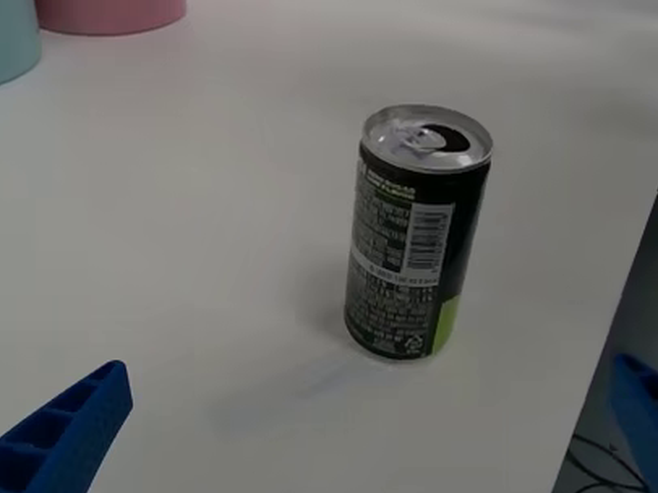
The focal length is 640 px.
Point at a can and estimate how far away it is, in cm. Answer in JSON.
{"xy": [420, 188], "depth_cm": 23.6}
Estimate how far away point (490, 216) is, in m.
0.387
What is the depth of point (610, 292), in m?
0.340
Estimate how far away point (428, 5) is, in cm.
71.2
